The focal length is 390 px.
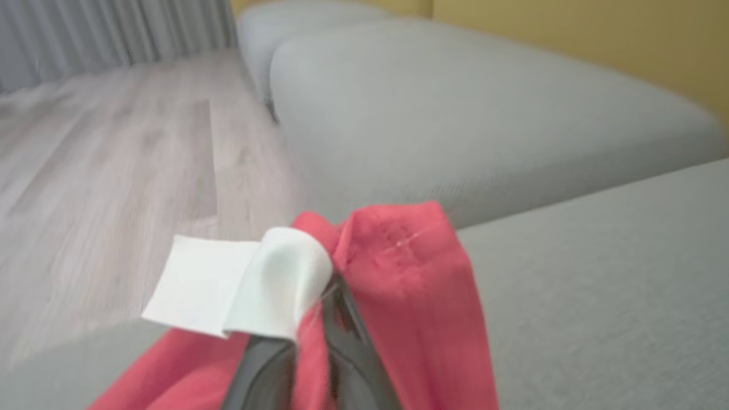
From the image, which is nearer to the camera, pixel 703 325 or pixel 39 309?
pixel 703 325

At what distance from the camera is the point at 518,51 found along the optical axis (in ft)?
3.032

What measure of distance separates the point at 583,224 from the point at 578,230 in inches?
0.43

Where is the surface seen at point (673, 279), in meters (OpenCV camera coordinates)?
(0.217, 0.053, 0.298)

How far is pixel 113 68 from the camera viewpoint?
2.908m

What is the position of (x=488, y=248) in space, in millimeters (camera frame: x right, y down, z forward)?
(104, 38, 350)

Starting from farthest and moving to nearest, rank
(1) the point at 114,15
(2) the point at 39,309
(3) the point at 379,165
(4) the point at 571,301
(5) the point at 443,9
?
1. (1) the point at 114,15
2. (5) the point at 443,9
3. (2) the point at 39,309
4. (3) the point at 379,165
5. (4) the point at 571,301

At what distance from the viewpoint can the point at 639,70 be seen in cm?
82.3

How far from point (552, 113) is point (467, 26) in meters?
0.808

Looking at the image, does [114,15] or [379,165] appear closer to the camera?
[379,165]

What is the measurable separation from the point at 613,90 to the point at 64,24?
343.5 centimetres

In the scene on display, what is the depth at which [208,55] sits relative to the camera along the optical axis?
9.703 feet

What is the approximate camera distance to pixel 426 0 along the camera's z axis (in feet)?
5.006

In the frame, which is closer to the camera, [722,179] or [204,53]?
[722,179]

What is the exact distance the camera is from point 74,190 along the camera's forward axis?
4.172 ft

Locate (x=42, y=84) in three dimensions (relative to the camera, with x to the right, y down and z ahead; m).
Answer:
(-2.450, -0.949, 2.755)

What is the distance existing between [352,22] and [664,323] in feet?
4.441

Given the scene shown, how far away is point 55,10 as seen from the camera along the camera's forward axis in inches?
103.32

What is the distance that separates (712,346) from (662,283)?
0.186 feet

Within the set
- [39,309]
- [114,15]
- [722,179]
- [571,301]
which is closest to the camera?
[571,301]

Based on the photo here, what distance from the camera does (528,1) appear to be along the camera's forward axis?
3.522 ft

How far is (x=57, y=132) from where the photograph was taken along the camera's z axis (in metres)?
1.809

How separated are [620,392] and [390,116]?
0.521m
